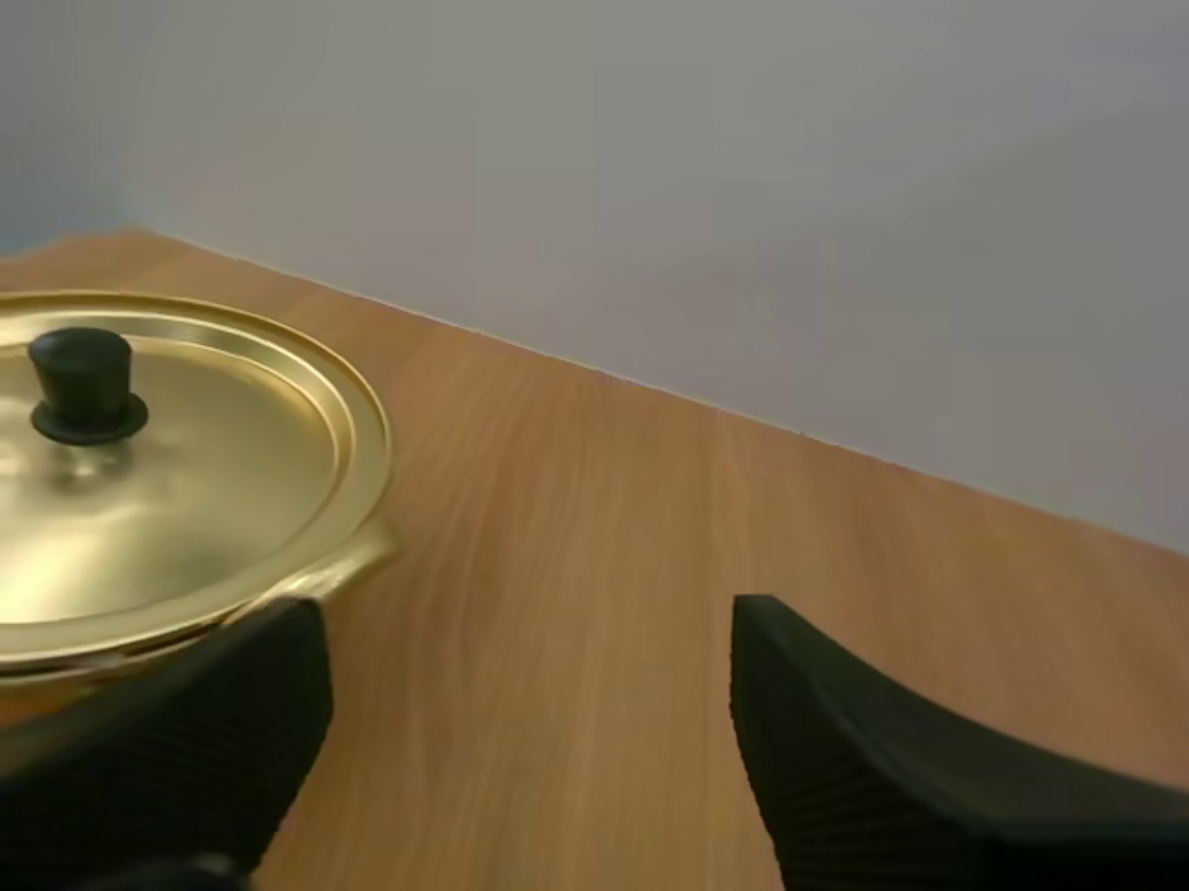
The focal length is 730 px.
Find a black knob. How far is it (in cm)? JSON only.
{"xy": [88, 385], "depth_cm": 20.0}
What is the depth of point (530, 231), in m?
0.436
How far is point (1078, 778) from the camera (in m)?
0.061
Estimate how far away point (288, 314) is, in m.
0.429
